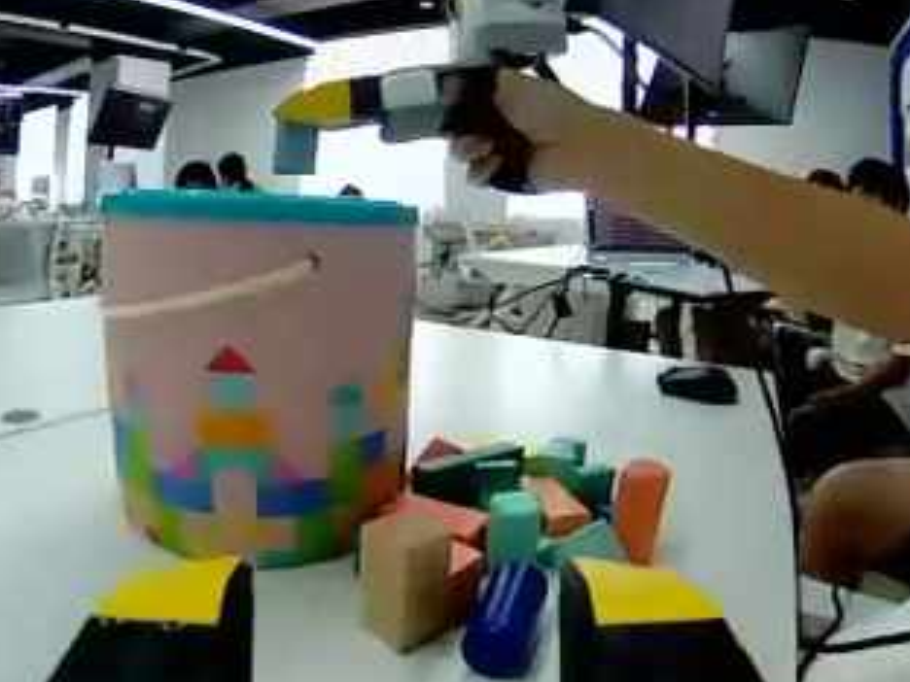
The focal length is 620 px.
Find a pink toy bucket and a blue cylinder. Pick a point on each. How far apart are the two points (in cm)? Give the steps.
Pink toy bucket: at (255, 307), depth ≈ 29.0 cm
Blue cylinder: at (503, 633), depth ≈ 23.1 cm
Gap in the image plane ≈ 17.8 cm
Depth gap = 29.0 - 23.1 = 5.9 cm
Distance = √(gap in the image plane² + depth gap²) = √(17.8² + 5.9²) = 18.8 cm
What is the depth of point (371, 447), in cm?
33.4
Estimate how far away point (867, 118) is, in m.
3.38
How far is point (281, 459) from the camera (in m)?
0.31
